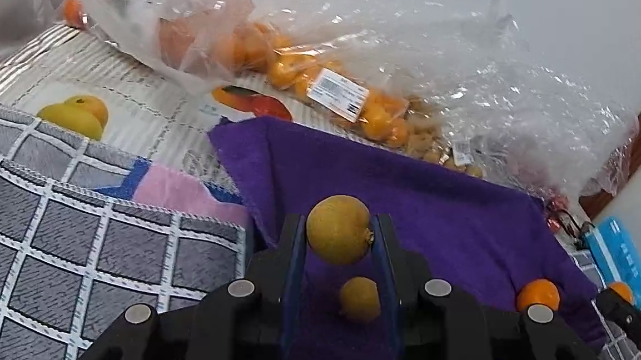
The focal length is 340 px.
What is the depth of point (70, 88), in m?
0.207
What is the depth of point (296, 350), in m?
0.150
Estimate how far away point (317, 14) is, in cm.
35.3
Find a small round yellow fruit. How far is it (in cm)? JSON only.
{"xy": [338, 233], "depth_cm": 11.3}
